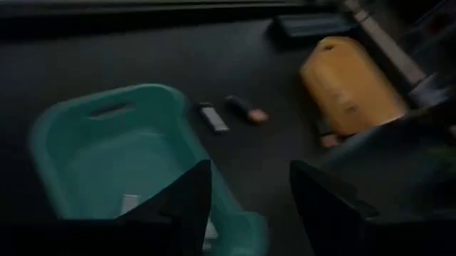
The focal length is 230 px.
- Splitting the photo down the middle, which half would be safe to throw away if the part of the teal plastic tray at pixel x=116, y=146 is needed, left or right?
- Right
- Starting from the centre of the picture, which direction leads toward the teal plastic tray at pixel x=116, y=146, right or left?
- Left
